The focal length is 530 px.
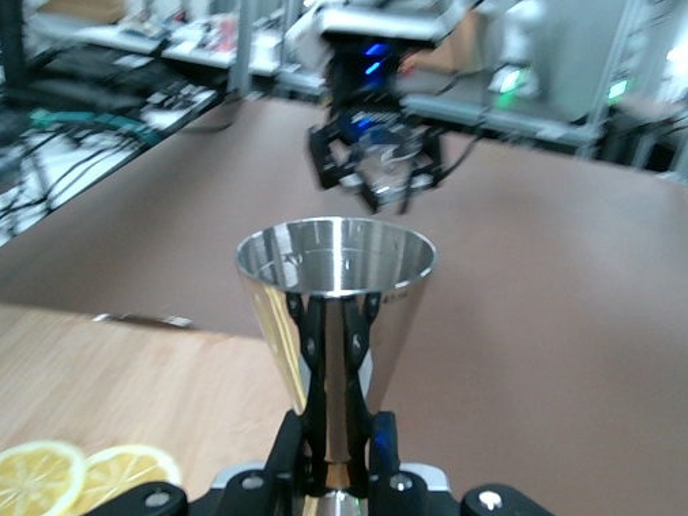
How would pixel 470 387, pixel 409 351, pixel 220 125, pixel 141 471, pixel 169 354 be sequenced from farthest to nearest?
pixel 220 125, pixel 409 351, pixel 470 387, pixel 169 354, pixel 141 471

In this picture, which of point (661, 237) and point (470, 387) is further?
point (661, 237)

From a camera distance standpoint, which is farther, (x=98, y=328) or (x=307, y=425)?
(x=98, y=328)

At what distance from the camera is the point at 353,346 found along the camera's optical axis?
11.5 cm

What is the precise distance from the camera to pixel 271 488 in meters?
0.119

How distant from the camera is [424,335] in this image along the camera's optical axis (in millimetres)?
491

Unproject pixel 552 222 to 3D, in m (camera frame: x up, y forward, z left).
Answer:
(0.059, 0.851, -0.344)

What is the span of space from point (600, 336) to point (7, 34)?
0.921m

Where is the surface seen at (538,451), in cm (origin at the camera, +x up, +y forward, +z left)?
(-14.1, 37.9, -14.2)

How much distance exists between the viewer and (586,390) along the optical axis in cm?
45.4

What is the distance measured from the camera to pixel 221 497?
0.381ft

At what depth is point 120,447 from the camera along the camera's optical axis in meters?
0.303

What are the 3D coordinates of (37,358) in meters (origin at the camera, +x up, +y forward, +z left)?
(-0.067, 0.362, 0.204)

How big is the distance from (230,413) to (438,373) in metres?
0.181

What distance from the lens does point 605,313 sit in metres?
0.588

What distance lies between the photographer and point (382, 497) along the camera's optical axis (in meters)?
0.114

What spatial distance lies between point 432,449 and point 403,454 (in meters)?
0.021

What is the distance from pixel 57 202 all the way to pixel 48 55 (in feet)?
1.760

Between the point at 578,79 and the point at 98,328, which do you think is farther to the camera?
the point at 578,79

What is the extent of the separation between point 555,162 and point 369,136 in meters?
0.978

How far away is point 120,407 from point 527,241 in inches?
23.44

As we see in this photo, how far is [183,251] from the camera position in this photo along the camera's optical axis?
0.560 m

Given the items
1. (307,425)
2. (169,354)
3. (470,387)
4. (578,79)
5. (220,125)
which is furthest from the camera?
(578,79)
